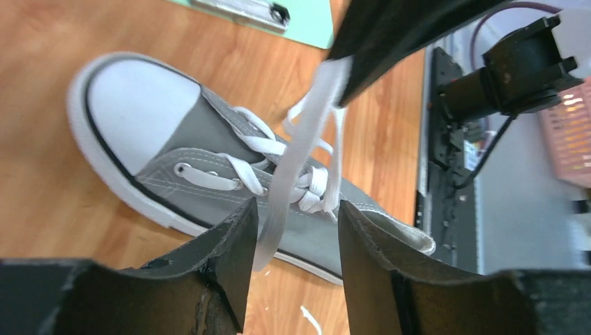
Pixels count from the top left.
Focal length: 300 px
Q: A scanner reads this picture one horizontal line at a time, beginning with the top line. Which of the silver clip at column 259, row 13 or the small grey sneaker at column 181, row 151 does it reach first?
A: the silver clip
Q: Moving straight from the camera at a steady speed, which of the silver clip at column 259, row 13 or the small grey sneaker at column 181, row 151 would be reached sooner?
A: the small grey sneaker
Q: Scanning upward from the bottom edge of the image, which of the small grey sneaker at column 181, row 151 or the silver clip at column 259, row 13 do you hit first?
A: the small grey sneaker
